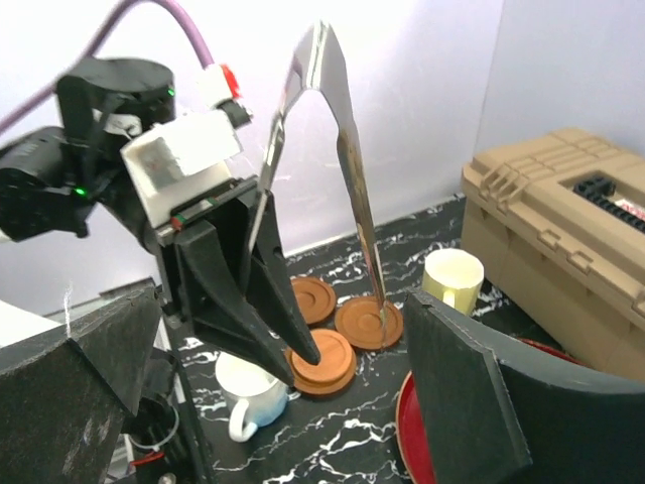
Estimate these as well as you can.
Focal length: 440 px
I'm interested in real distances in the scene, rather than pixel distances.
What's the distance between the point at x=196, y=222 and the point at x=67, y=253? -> The point at x=196, y=222 and the point at x=67, y=253 sit about 58 cm from each other.
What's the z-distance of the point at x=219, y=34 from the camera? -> The distance from the camera to the point at x=219, y=34 is 62 cm.
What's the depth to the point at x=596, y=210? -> From where the picture was taken, the point at x=596, y=210 is about 56 cm away.
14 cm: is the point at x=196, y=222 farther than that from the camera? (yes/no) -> yes
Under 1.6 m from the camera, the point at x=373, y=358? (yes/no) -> yes
